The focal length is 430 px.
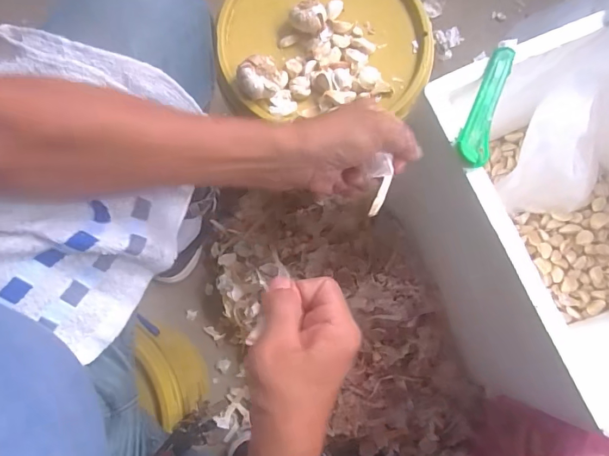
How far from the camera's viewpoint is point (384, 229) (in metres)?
0.684

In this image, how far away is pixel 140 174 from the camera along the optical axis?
13.29 inches

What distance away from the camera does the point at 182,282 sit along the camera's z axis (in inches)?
31.76

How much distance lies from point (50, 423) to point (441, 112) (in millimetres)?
430

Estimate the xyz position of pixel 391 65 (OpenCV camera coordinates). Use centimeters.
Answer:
(11.3, -21.0, 56.1)

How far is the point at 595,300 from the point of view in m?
0.702

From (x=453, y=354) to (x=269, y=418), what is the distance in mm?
495

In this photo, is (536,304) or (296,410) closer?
(296,410)

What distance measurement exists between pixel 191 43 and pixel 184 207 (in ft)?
0.516

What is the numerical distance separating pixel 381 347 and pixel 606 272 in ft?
1.277

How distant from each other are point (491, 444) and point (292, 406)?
583 millimetres

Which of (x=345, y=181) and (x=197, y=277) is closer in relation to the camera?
(x=345, y=181)

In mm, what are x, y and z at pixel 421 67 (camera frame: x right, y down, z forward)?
(148, -203, 548)

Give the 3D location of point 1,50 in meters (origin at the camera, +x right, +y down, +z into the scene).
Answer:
(-0.243, -0.142, 0.347)

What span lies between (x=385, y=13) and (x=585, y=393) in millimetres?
499

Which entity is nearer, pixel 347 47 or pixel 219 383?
pixel 347 47

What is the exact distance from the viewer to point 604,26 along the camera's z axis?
1.574 ft

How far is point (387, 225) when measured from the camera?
680 mm

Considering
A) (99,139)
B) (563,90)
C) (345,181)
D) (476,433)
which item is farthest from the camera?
(476,433)

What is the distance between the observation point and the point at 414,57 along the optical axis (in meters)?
0.561

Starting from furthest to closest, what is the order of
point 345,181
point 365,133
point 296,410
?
point 345,181
point 365,133
point 296,410

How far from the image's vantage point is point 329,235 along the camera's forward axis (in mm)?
699

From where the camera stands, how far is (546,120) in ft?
1.905
